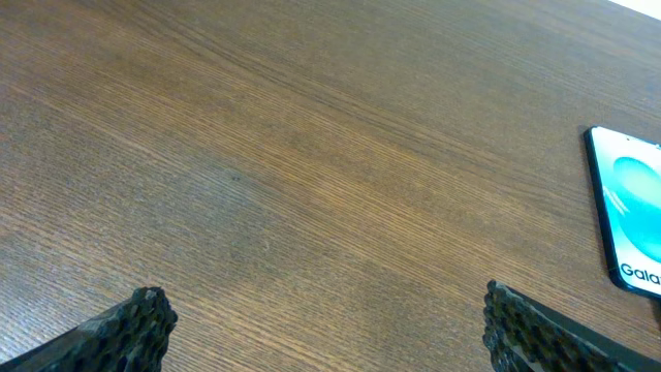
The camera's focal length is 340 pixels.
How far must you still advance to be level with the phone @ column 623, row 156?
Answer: approx. 20.5 centimetres
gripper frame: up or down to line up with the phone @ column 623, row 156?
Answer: down
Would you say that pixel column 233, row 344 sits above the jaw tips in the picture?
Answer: no
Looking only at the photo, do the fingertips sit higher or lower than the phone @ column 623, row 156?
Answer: lower
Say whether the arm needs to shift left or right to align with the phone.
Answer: right
